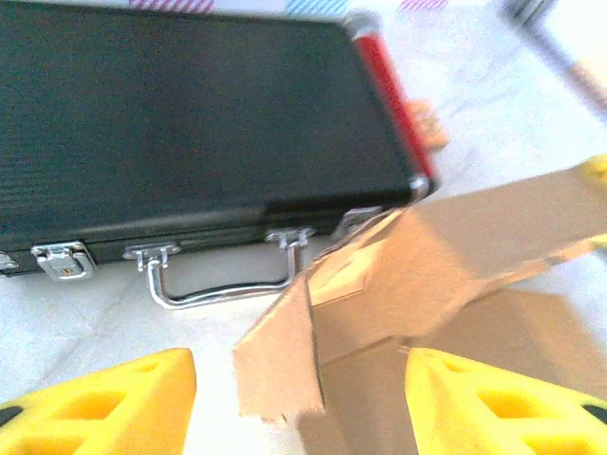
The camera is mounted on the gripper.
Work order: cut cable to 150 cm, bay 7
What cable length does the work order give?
The work order gives a cable length of 150 cm.

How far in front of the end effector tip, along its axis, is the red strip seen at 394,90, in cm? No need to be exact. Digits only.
31

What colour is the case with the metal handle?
Black.

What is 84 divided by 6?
14.

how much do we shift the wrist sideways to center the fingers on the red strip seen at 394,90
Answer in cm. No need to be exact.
right 9

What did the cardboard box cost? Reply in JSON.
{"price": null, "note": "can't tell from the photo"}

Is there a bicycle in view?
No, there is no bicycle in view.

